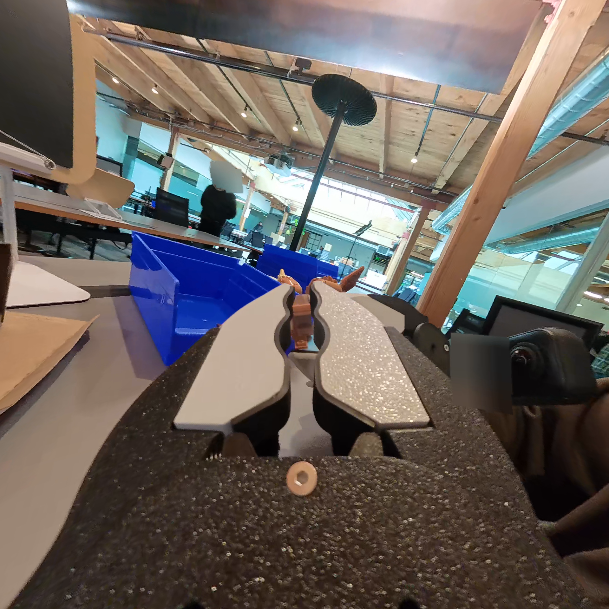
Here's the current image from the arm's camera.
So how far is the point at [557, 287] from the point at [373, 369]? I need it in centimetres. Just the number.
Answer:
392.0
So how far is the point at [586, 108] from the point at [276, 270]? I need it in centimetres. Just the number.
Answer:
256.0
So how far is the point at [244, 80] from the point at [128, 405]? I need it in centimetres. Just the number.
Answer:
562.0
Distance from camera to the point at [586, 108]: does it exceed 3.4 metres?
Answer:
No.
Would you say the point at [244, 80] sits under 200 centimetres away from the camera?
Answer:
No.
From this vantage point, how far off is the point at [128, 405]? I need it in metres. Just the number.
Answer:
0.220
